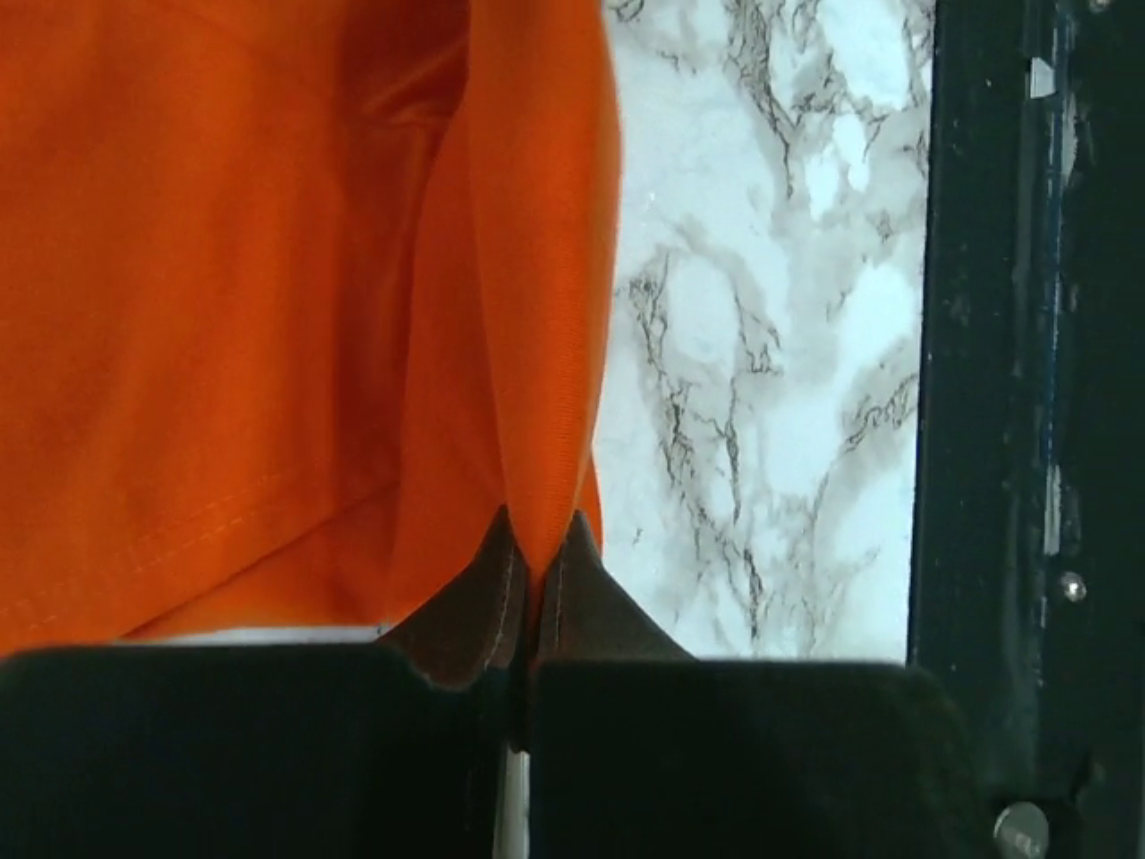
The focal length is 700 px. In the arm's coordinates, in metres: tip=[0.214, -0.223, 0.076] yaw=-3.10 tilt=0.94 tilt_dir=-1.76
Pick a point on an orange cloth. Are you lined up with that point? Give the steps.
Orange cloth: at (233, 269)
Going straight down, the gripper lands at: (496, 508)
Error right in the image ~ -0.069 m
Error up in the image ~ 0.063 m
Image right, in the arm's axes = (cos(yaw), sin(yaw)) = (cos(-3.10), sin(-3.10)) = (-0.999, -0.042)
Image up, in the arm's axes = (-sin(yaw), cos(yaw)) = (0.042, -0.999)
Move = error right * image right + error up * image up = -0.069 * (-0.999, -0.042) + 0.063 * (0.042, -0.999) = (0.072, -0.060) m
New position = tip + move = (0.214, -0.223) + (0.072, -0.060) = (0.286, -0.283) m
Distance to move = sqrt(0.072**2 + (-0.060)**2) = 0.094 m
Lined up (within 0.02 m)? 0.094 >= 0.02, so no
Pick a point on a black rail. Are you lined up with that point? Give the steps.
Black rail: at (1020, 358)
Going straight down, the gripper lands at: (496, 508)
Error right in the image ~ 0.212 m
Error up in the image ~ 0.054 m
Image right, in the arm's axes = (cos(yaw), sin(yaw)) = (cos(-3.10), sin(-3.10)) = (-0.999, -0.042)
Image up, in the arm's axes = (-sin(yaw), cos(yaw)) = (0.042, -0.999)
Move = error right * image right + error up * image up = 0.212 * (-0.999, -0.042) + 0.054 * (0.042, -0.999) = (-0.210, -0.063) m
New position = tip + move = (0.214, -0.223) + (-0.210, -0.063) = (0.004, -0.286) m
Distance to move = sqrt((-0.210)**2 + (-0.063)**2) = 0.219 m
Lined up (within 0.02 m)? 0.219 >= 0.02, so no
